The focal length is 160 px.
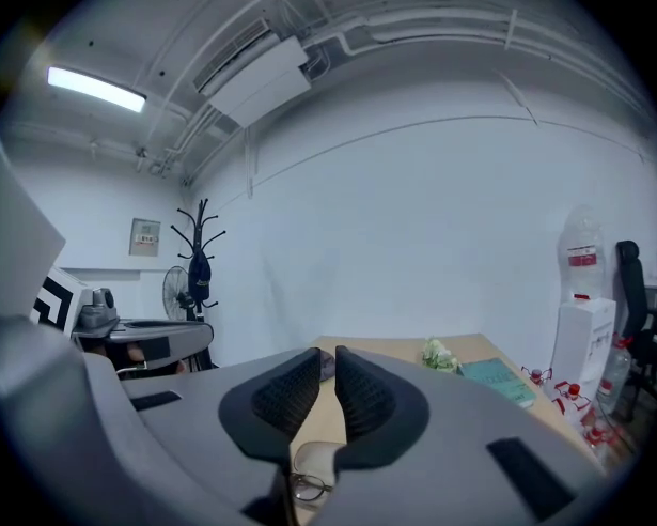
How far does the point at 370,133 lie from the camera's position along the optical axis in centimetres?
112.3

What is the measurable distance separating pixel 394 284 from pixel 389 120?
4.387ft

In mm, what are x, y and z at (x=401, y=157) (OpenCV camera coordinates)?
(530, -770, 1014)

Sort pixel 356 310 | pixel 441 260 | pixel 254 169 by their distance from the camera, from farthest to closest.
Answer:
pixel 254 169, pixel 356 310, pixel 441 260

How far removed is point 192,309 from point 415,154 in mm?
1854

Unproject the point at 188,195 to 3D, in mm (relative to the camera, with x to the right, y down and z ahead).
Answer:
(-2487, -1222, 2241)

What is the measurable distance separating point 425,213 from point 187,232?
125.52 inches

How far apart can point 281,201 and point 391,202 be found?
3.159ft

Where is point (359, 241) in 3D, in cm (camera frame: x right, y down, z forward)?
(21.3, -15.1, 110.2)

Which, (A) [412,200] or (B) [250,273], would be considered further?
(B) [250,273]

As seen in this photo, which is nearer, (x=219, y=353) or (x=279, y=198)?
(x=279, y=198)

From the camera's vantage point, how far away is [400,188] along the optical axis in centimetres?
100.9

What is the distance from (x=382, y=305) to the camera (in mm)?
1004

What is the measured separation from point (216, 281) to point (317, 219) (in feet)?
4.97

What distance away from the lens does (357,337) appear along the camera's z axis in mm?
1051

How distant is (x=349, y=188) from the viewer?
1161mm

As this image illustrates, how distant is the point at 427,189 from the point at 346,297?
0.92 meters

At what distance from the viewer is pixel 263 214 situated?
1508 mm

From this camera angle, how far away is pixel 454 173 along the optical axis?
85.6 centimetres

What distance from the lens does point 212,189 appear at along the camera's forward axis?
2.01 m

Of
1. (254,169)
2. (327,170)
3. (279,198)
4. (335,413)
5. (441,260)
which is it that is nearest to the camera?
(335,413)

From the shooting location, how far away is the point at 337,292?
3.734 ft

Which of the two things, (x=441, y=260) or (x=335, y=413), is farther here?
(x=441, y=260)
